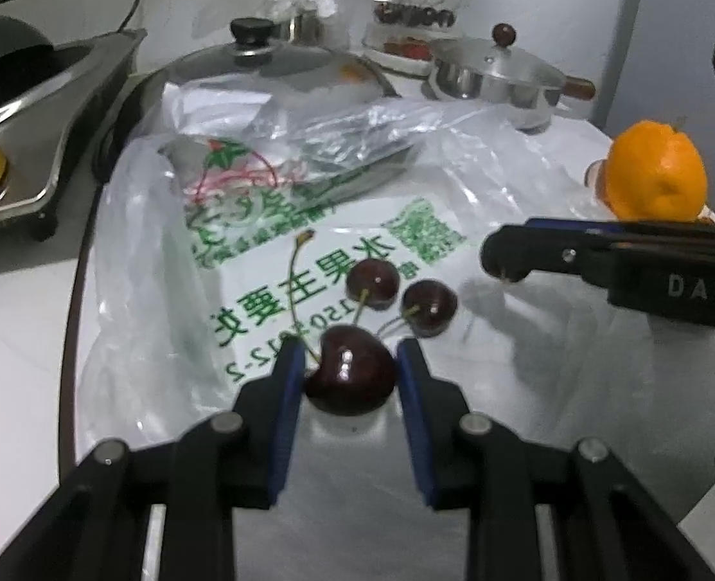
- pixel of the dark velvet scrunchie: Not in this picture
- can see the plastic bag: Yes
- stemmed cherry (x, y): (351, 383)
